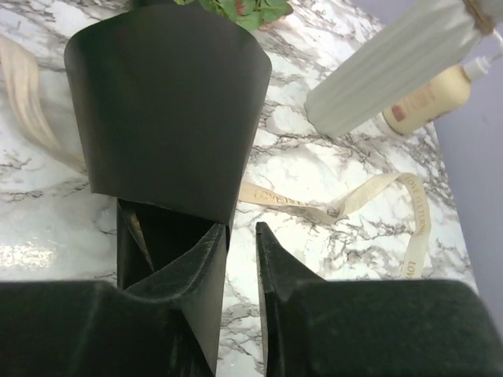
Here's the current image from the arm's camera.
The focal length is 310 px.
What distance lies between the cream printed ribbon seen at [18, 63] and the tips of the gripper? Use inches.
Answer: 10.7 in
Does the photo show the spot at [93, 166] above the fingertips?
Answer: yes
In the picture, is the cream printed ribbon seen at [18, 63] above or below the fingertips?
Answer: above
